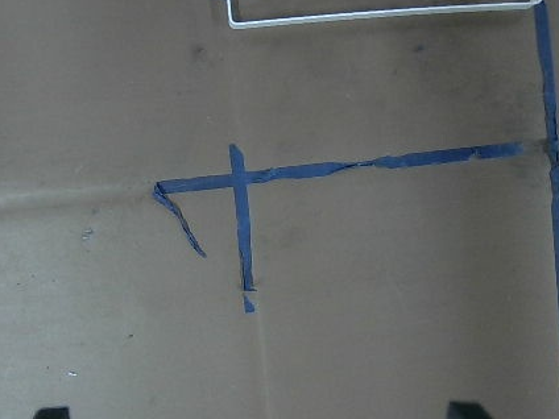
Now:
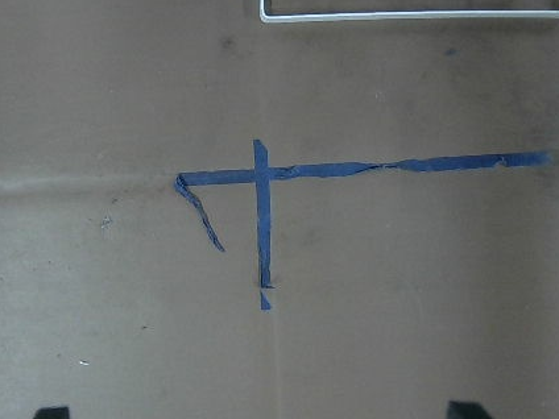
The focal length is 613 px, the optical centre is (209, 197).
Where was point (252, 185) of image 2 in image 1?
[230, 189]
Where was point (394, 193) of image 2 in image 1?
[371, 190]
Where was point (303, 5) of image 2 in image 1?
[271, 10]
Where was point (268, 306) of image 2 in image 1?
[252, 308]
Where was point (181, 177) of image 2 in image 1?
[159, 185]
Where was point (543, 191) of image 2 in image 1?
[518, 181]
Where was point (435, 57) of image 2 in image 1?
[404, 54]
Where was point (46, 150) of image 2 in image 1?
[25, 166]
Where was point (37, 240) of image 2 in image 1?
[20, 255]
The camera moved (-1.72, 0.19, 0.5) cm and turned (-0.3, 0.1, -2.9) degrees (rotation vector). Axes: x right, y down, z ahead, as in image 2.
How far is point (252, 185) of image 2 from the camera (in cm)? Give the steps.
Same point in image 1: (230, 189)
Lens distortion: small
Without the rotation = (230, 189) rotated by (0.3, -0.1, 2.9) degrees = (229, 187)
Disparity in x = 229 - 252 = -23 px
Pixels from centre = 229 - 209 = 20 px
Depth = (focal length * move right - pixels from centre * move ahead) / disparity = (613 * (-1.72) - 20 * 0.5) / (-23) = (-1054.36 - 10) / (-23) = -1064.36 / (-23) = 46.3 cm
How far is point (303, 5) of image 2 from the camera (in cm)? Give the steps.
Same point in image 1: (271, 10)
Lens distortion: small
Without the rotation = (271, 10) rotated by (0.3, -0.1, 2.9) degrees = (279, 10)
Disparity in x = 279 - 303 = -24 px
Pixels from centre = 279 - 209 = 70 px
Depth = (focal length * move right - pixels from centre * move ahead) / disparity = (613 * (-1.72) - 70 * 0.5) / (-24) = (-1054.36 - 35) / (-24) = -1089.36 / (-24) = 45.4 cm
